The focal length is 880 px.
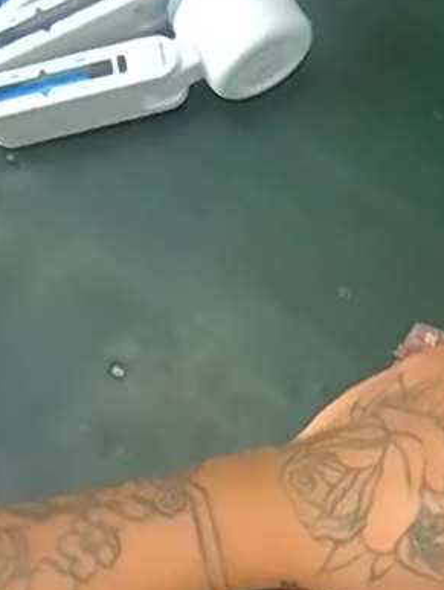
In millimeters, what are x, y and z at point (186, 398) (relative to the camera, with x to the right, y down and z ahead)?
(-16, 48, 412)

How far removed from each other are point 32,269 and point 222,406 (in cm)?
11.9

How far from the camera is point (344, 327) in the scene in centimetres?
42.3

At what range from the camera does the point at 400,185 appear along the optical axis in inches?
17.67

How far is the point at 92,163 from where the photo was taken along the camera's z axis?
44.9 centimetres

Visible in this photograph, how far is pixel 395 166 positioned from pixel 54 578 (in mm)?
264

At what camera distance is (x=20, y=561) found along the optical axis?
1.027 feet

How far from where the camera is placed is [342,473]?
31.3cm

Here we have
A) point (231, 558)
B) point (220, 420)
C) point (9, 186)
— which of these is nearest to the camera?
point (231, 558)

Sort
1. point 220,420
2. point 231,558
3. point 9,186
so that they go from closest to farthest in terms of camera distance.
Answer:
point 231,558 < point 220,420 < point 9,186

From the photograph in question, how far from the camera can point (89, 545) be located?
313 mm

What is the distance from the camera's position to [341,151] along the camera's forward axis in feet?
1.49

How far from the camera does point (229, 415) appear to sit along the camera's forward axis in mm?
406

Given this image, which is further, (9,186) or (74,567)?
(9,186)

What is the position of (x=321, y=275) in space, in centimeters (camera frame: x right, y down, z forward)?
(4.9, -1.0, 43.5)

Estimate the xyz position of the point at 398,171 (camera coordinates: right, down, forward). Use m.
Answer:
(0.092, -0.064, 0.451)

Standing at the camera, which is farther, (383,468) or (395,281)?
(395,281)

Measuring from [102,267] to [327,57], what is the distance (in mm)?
165

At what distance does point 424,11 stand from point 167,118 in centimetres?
15.3

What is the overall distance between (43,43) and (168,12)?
64 mm

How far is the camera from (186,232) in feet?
1.45

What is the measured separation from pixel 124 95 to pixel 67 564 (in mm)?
221
